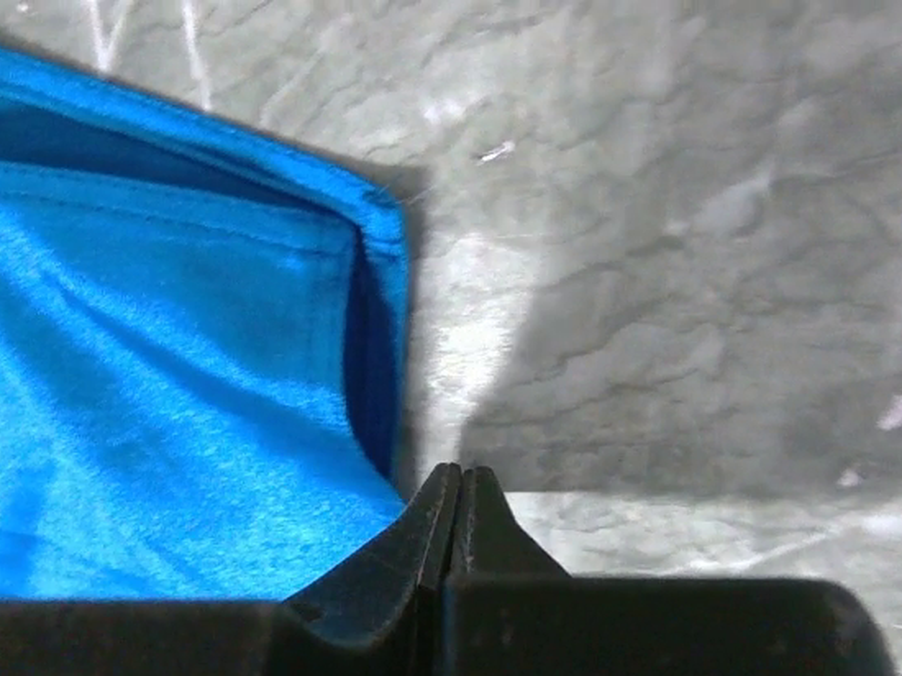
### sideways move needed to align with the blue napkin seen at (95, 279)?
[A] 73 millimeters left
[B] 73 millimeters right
[A]

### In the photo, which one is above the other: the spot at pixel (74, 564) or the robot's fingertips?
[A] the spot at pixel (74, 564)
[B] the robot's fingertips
[B]

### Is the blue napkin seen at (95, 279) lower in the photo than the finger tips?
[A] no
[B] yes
[A]

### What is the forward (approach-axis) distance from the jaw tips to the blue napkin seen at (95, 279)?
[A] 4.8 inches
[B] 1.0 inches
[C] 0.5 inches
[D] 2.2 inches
[B]

